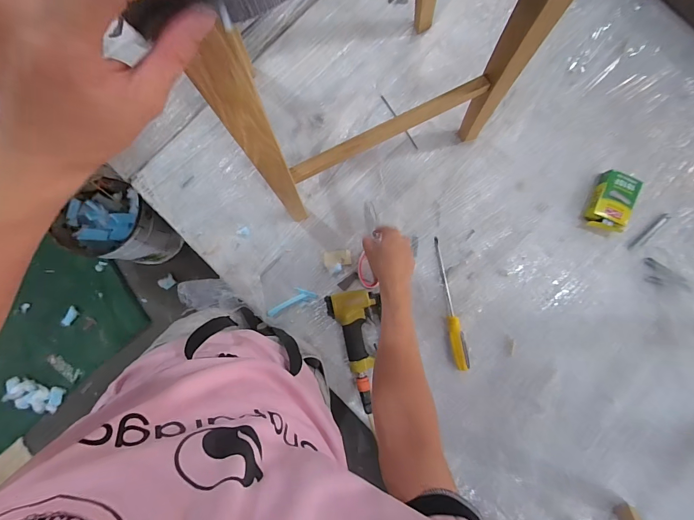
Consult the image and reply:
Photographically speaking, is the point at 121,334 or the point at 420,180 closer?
the point at 420,180

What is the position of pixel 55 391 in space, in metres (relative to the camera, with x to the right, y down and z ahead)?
(-1.108, 0.502, 1.327)

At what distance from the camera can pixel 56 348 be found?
1346mm

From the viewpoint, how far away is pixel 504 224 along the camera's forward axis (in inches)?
31.14

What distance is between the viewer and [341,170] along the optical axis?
79.6 cm

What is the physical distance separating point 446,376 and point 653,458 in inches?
20.89

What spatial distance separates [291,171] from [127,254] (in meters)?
0.830

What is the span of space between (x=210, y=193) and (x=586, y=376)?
3.047ft

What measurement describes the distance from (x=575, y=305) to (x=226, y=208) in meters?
0.809

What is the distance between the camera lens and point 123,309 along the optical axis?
1.370 metres

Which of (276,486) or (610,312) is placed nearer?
(276,486)

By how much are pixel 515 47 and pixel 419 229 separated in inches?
15.23

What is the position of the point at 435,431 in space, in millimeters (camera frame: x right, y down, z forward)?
(111, 214, 436)

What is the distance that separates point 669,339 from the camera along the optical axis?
0.812 m

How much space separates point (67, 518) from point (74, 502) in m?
0.012

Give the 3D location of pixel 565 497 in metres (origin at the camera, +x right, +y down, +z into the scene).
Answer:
(0.477, 0.517, 0.760)

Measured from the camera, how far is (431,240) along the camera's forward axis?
2.573 feet

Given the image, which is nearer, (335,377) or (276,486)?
(276,486)

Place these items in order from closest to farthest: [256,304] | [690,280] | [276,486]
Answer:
1. [276,486]
2. [256,304]
3. [690,280]

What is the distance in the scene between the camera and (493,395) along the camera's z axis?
755mm

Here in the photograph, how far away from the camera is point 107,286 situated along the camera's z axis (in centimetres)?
135.6

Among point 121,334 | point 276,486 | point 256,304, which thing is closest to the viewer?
point 276,486

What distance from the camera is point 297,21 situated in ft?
2.720
